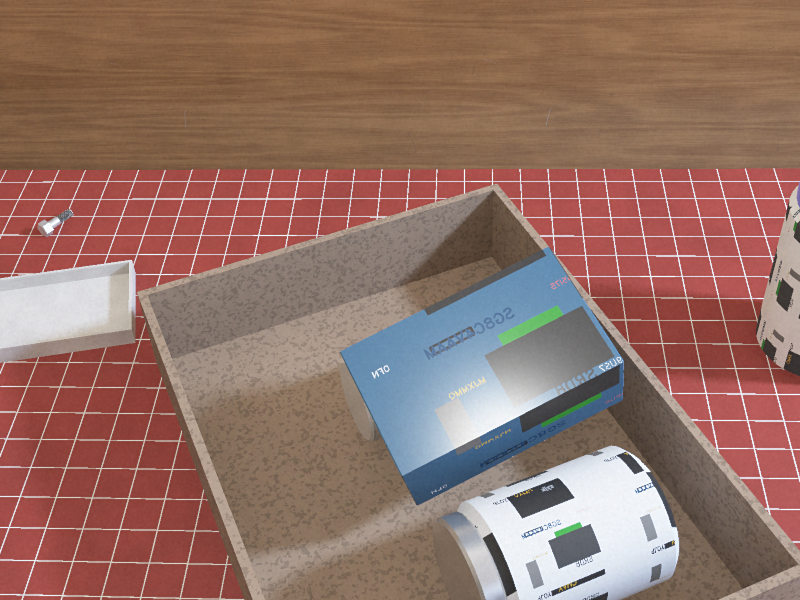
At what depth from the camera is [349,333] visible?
882mm

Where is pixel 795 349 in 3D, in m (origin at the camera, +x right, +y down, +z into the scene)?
(0.293, 0.037, 0.814)

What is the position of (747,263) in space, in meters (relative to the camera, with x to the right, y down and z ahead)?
(0.293, -0.031, 0.928)

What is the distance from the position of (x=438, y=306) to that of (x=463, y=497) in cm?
14.5

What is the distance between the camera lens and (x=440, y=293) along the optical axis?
91.2 centimetres

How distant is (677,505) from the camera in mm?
750

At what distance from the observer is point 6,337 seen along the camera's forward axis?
893mm

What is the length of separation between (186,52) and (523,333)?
0.55 metres

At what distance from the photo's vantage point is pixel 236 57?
1.07m

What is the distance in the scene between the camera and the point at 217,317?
2.821ft

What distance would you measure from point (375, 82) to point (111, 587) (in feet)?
1.86

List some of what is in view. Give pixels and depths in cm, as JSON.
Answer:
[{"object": "box", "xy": [485, 374], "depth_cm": 67.9}]

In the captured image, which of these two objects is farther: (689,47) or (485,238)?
(689,47)

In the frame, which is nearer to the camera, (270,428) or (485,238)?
(270,428)

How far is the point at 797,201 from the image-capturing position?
0.77 metres

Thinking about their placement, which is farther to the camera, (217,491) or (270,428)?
(270,428)

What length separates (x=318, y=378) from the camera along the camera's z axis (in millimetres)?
848

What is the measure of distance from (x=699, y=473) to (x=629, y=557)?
9.7 cm
